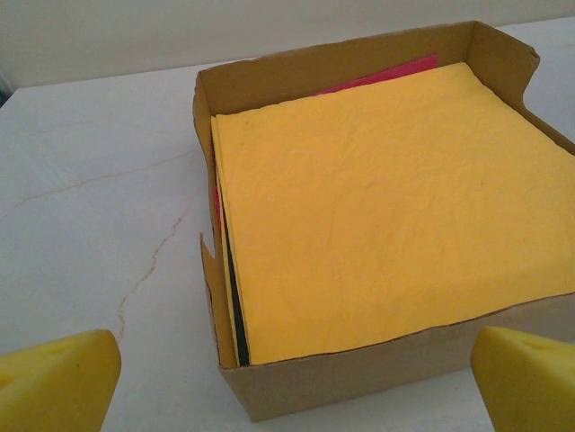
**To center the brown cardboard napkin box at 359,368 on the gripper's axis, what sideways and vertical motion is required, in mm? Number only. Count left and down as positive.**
(-22, 24)

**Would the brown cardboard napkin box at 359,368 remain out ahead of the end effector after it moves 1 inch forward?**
No.

